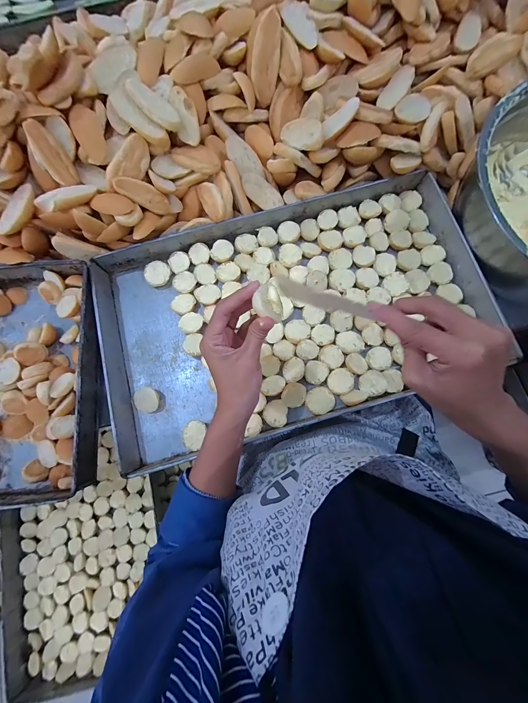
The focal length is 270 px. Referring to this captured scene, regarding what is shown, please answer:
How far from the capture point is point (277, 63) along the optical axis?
430mm

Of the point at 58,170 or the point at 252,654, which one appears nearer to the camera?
the point at 252,654

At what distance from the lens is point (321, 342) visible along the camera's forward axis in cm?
45.9

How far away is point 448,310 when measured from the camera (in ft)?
0.72

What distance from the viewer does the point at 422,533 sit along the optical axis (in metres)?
0.18

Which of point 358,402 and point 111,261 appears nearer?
point 358,402

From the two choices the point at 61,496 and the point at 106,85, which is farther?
the point at 106,85

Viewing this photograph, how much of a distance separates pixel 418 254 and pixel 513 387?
539 millimetres

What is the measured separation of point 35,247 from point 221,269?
304 millimetres

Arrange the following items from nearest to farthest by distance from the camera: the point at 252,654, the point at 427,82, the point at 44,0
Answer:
the point at 252,654, the point at 427,82, the point at 44,0

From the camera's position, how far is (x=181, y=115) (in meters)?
0.42

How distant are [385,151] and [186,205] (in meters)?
0.36

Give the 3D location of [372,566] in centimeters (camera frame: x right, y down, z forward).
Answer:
(6.9, 13.5, 17.0)

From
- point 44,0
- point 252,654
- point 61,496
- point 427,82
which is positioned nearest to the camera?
point 252,654

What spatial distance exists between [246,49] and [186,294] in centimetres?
40.8

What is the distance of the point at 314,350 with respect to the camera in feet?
1.51

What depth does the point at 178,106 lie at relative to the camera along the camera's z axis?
0.41 m

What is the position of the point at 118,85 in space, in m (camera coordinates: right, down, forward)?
(-0.218, -0.399, 0.403)

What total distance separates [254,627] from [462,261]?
1.813 feet

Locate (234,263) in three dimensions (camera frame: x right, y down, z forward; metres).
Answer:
(-0.053, -0.158, 0.485)

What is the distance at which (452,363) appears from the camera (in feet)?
0.68

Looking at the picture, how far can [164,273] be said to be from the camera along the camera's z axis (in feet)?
1.58

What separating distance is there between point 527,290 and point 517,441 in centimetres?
33.4
